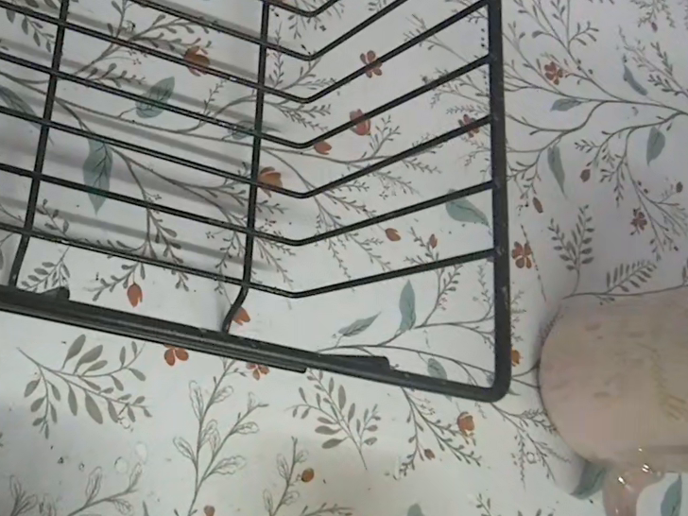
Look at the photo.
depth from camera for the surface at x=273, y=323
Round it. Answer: ~33 cm
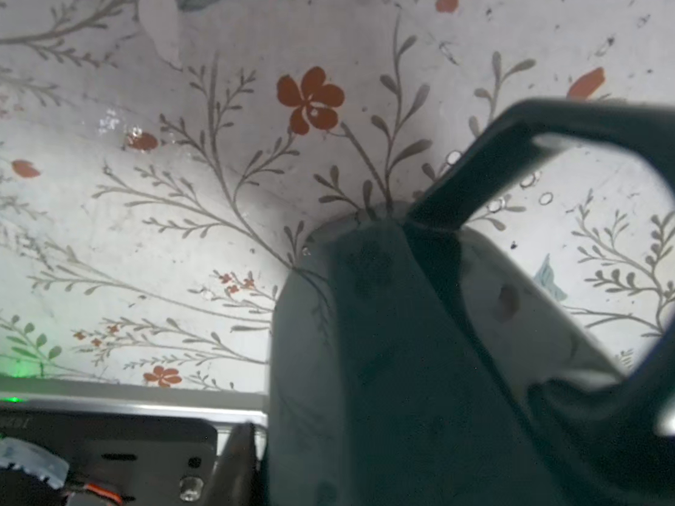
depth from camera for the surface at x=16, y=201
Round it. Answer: ~11 cm
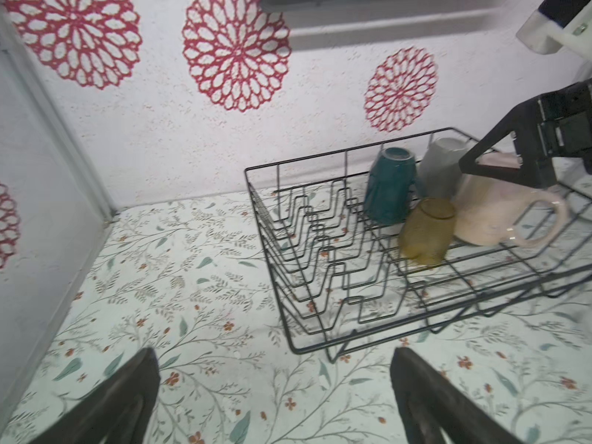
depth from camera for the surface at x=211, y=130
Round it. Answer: ~53 cm
